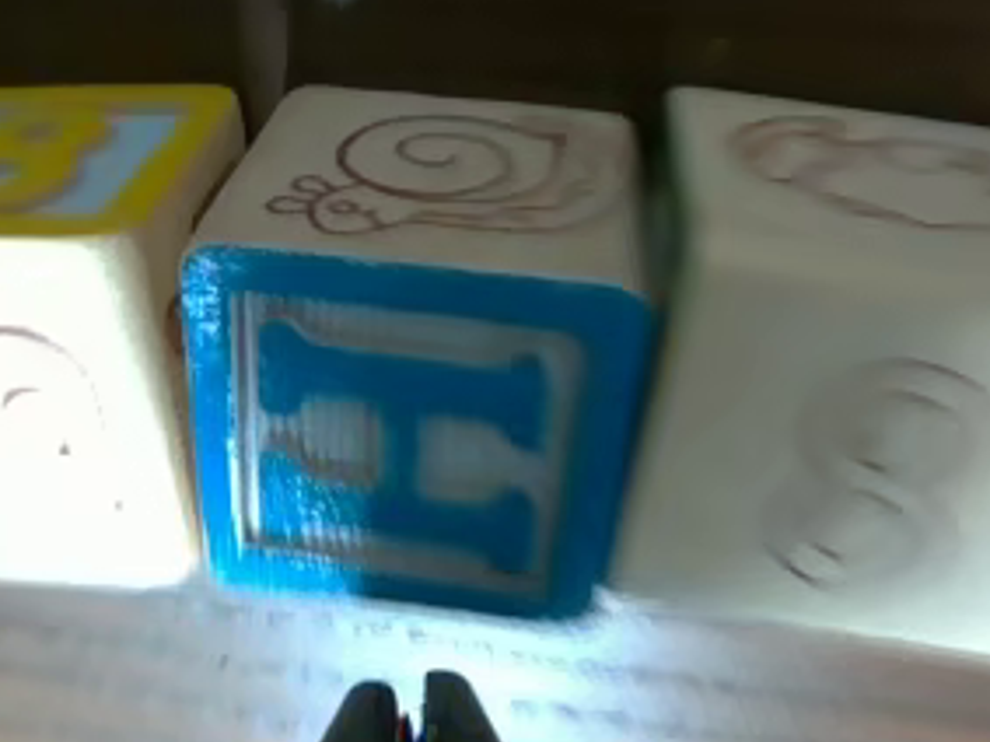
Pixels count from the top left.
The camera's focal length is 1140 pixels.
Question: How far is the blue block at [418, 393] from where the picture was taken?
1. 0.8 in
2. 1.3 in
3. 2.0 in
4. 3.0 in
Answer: 4

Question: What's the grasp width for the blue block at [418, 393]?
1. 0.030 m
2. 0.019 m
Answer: 1

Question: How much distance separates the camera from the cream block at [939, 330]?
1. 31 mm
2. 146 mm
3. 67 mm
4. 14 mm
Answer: 3

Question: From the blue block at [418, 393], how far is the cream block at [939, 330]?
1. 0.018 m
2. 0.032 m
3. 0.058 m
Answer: 2

